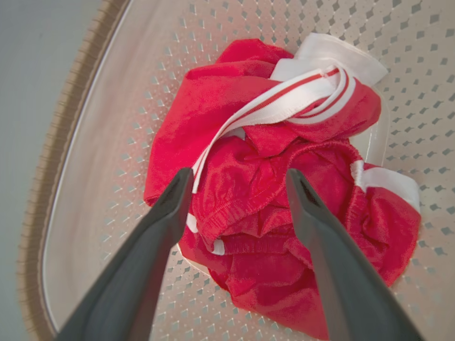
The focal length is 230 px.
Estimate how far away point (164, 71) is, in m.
0.213
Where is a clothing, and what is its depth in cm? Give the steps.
Location: (253, 126)
Endpoints: (206, 265), (373, 91)
Span in the image = √((373 - 206)² + (265 - 91)²) = 241 px
True span ≈ 19.1 cm
Distance from the camera = focal length · true span / span in the image = 230 · 19.1 / 241 = 18.2 cm
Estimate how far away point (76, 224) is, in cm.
17.4
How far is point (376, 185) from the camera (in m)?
0.165
